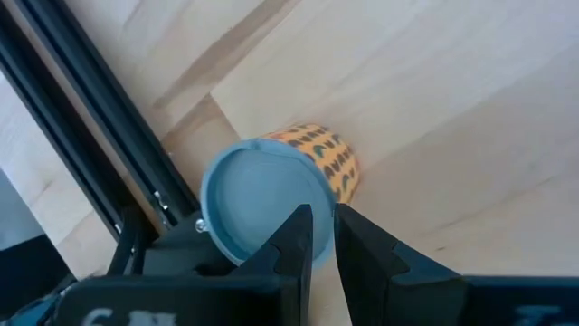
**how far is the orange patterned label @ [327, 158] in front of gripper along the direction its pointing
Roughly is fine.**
That'd be 0.03 m.

